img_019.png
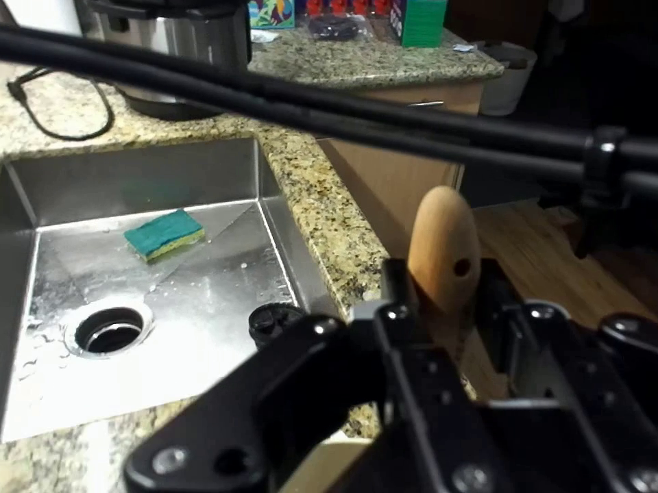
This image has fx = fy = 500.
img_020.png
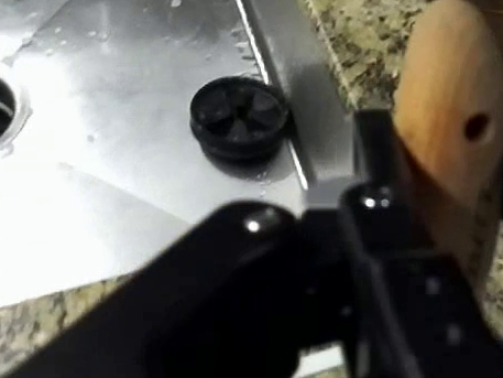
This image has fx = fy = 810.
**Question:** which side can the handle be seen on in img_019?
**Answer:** right

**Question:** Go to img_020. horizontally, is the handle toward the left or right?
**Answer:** right

